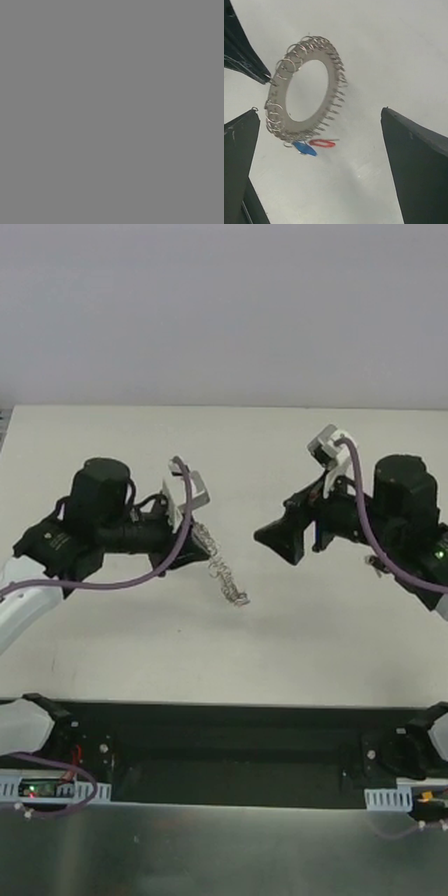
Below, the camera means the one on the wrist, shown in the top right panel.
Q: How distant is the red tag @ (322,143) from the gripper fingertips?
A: Approx. 28.8 centimetres.
